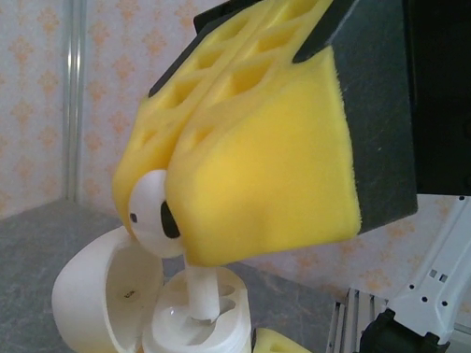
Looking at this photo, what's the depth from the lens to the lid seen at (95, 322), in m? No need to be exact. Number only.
0.07

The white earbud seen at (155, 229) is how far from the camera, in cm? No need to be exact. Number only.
6

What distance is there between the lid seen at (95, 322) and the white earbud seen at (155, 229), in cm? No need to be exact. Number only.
2

